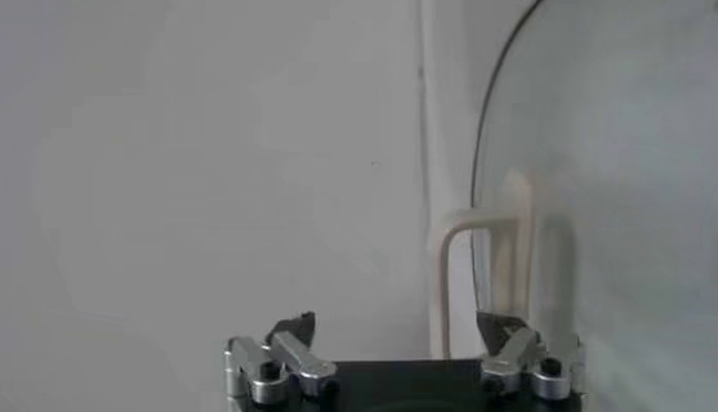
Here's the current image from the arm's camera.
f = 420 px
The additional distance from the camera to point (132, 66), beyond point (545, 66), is 0.29 meters.
